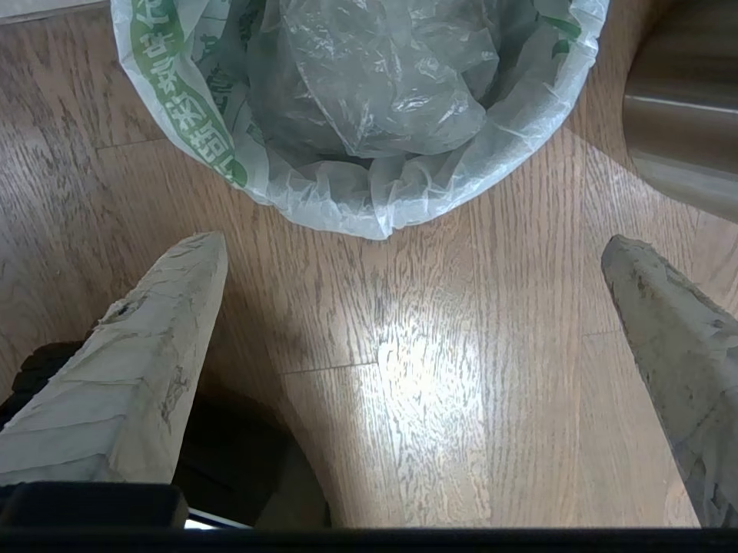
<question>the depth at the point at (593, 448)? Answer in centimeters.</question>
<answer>It's 68.2 centimeters away.</answer>
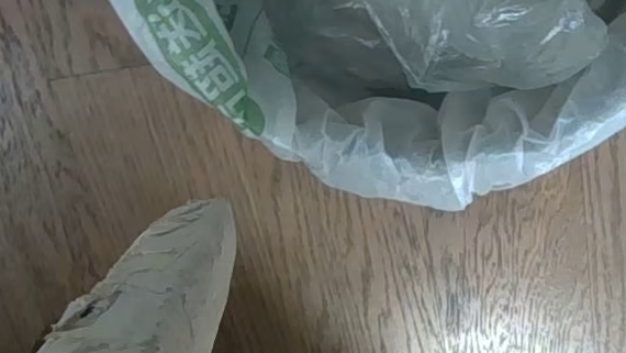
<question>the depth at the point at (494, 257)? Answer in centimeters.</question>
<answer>It's 56.5 centimeters away.</answer>
